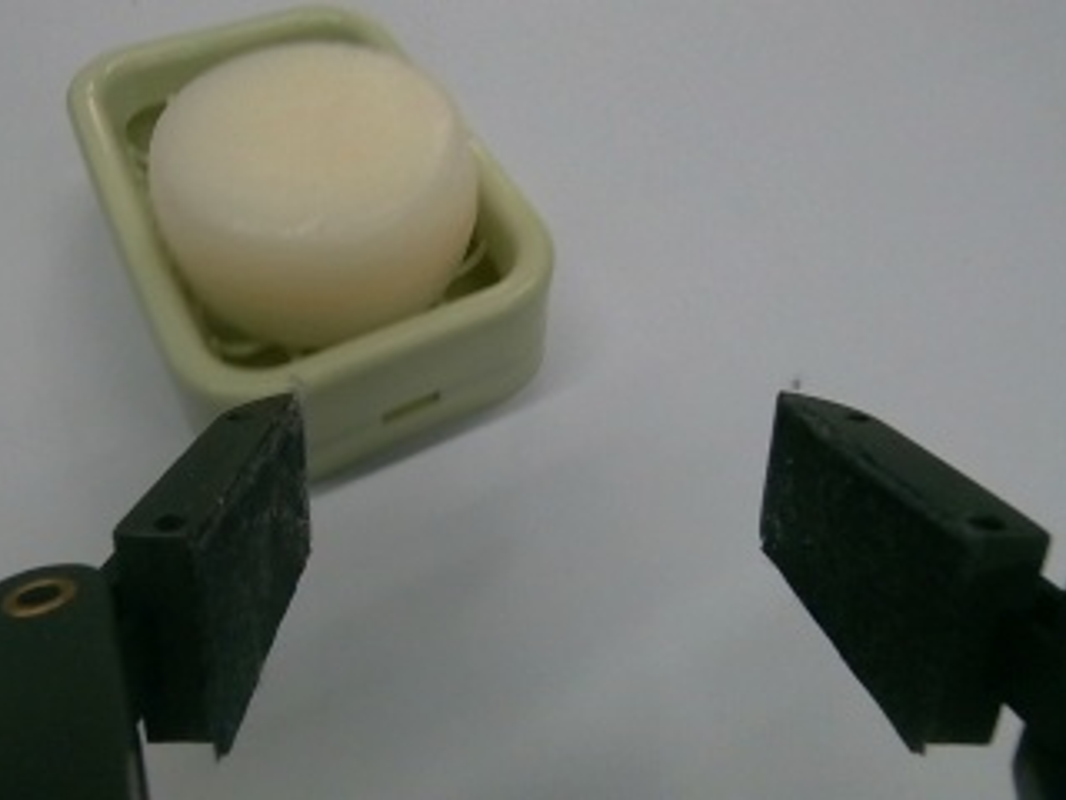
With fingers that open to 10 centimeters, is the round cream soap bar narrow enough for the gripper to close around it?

Yes

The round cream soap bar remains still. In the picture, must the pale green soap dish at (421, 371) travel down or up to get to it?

up

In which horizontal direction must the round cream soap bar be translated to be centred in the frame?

right

